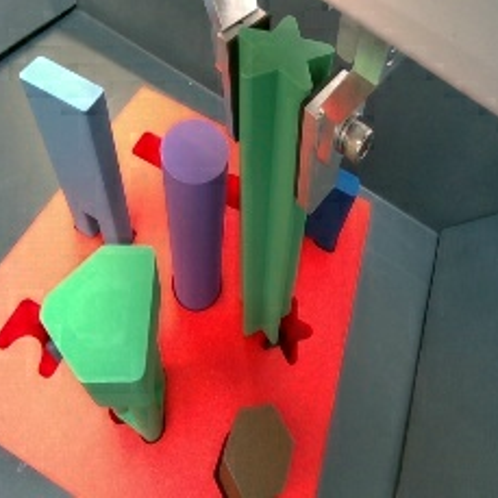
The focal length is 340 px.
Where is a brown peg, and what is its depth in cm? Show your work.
Location: (257, 455)
Edges: (222, 451), (290, 451)
Apparent span = 290 - 222 = 68 px
Real span: about 3.1 cm
Distance = focal length * real span / apparent span = 340 * 3.1 / 68 = 15.5 cm
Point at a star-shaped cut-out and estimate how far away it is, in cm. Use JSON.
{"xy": [292, 335], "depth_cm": 23.5}
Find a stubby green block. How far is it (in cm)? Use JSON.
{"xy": [111, 322], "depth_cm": 11.9}
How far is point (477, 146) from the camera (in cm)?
30.9
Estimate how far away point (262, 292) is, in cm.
19.9
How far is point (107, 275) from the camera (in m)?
0.126
